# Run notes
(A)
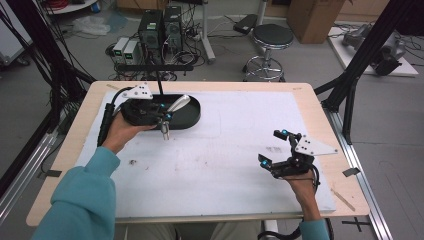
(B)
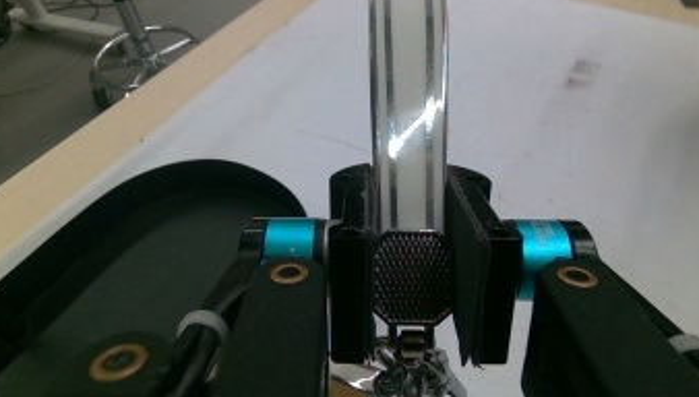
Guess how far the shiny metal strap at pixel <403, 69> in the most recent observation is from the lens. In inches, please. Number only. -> 3
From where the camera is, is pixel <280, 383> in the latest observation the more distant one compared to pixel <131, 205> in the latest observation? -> no
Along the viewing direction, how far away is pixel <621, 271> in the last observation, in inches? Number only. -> 11
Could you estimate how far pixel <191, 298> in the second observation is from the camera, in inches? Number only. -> 11
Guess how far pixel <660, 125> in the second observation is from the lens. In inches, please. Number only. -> 14
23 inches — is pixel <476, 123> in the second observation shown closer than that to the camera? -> yes
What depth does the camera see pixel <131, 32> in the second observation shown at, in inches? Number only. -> 50
